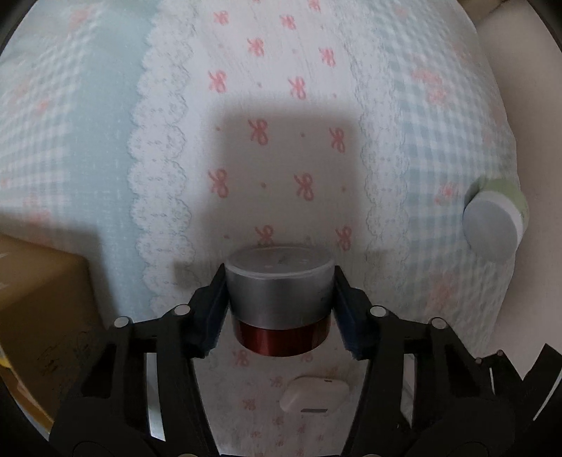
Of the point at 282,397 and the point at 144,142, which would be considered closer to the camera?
the point at 144,142

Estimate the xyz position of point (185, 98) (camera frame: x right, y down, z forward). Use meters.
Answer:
(-0.058, -0.073, 0.107)

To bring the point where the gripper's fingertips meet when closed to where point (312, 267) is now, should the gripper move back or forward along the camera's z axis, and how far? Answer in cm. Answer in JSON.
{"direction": "back", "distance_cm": 4.0}

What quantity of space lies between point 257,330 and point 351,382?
0.150 meters

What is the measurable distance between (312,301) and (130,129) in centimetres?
14.1

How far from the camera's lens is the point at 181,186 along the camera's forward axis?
11.3 cm

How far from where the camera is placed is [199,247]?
0.119 meters

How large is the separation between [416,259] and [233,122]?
0.165m

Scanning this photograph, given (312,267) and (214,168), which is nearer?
(312,267)

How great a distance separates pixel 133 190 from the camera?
107 mm

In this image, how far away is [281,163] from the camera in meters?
0.123

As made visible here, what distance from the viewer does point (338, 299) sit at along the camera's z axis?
0.310 feet

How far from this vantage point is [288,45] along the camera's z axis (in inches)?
4.48

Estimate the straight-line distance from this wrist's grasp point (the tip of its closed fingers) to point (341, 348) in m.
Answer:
0.088

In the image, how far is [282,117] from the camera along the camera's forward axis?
0.120 m

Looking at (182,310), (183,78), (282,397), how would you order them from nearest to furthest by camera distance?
(182,310) → (183,78) → (282,397)

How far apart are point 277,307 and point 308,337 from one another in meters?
0.024

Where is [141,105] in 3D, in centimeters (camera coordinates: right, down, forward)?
(-8.8, -7.1, 10.1)

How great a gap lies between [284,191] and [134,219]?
9.4 centimetres

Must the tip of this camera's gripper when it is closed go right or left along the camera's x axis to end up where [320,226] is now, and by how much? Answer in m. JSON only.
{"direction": "right", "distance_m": 0.024}

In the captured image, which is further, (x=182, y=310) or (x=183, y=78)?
(x=183, y=78)

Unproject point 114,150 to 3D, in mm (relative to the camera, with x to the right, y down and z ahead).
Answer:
(-105, -43, 101)

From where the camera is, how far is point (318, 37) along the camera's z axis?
4.58 inches

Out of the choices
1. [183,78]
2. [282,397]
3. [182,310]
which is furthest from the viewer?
[282,397]

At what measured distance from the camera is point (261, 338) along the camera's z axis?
0.293ft

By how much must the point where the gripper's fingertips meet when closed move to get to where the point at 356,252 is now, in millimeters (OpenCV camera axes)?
(50, -12, 7)

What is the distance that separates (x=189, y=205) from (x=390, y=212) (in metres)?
0.131
